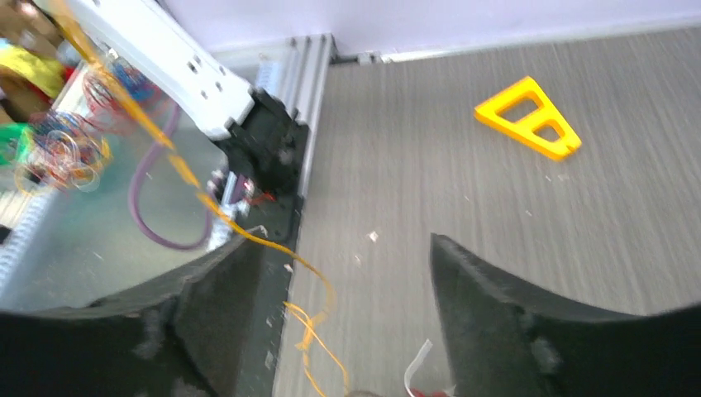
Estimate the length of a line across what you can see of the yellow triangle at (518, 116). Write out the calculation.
True span ≈ 11.9 cm
Edges: (500, 92), (552, 159)
Apparent span = sqrt((552 - 500)^2 + (159 - 92)^2) = 85 px
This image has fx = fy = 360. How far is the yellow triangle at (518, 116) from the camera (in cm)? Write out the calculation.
Depth = focal length * true span / apparent span = 360 * 11.9 / 85 = 50.4 cm
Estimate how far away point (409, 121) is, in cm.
53.2
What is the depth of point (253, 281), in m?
0.14
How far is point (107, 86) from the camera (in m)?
0.65
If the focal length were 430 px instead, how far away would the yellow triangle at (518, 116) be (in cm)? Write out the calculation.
Depth = focal length * true span / apparent span = 430 * 11.9 / 85 = 60.2 cm
